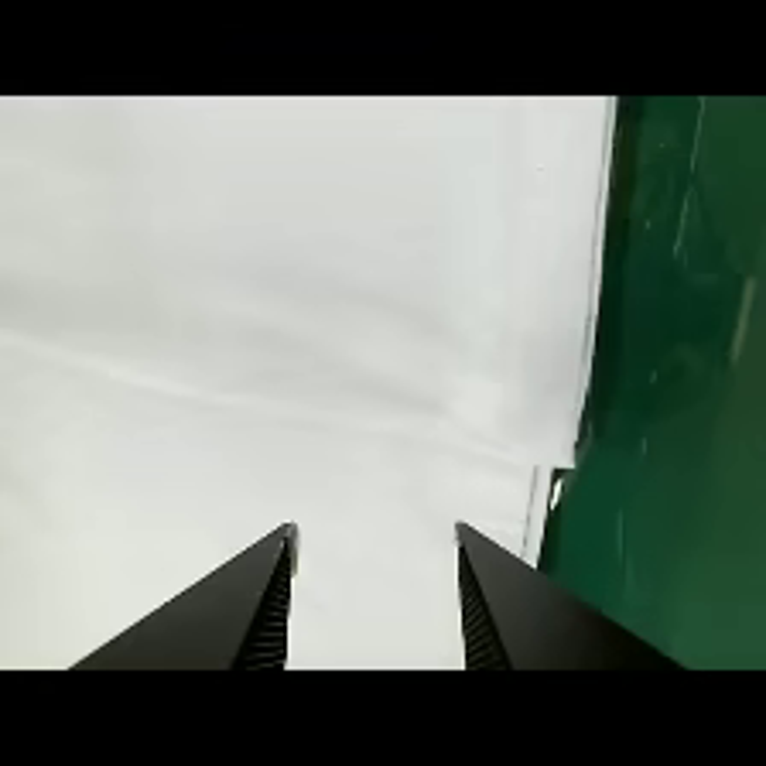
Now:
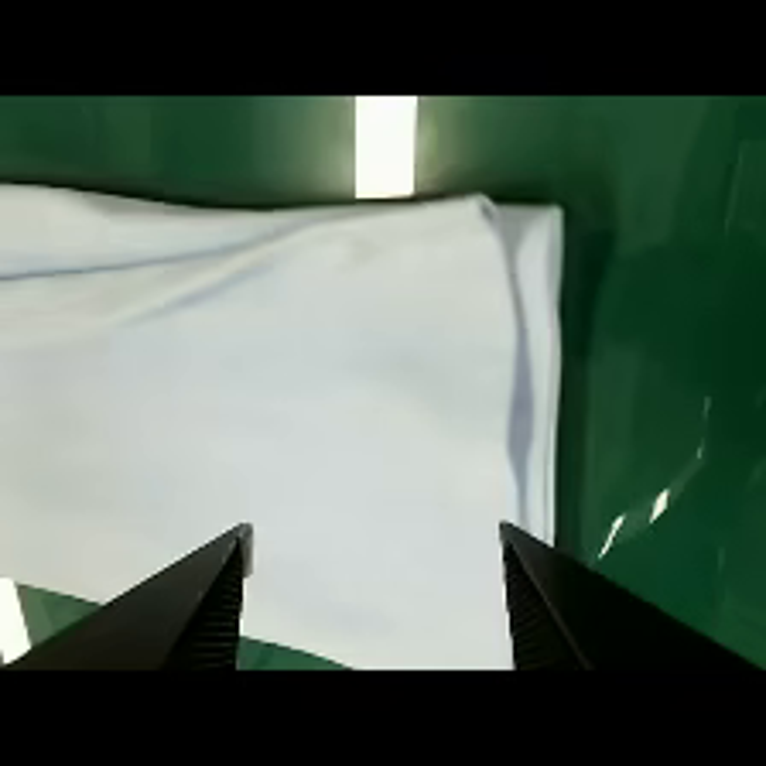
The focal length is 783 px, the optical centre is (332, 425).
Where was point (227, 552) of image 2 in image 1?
on the gripper
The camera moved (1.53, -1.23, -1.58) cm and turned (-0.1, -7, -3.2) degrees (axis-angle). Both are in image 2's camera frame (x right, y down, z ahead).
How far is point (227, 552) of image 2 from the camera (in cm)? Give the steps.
Match in image 1: it moves with the camera, so can't triangulate
Estimated depth ≈ 15.0 cm
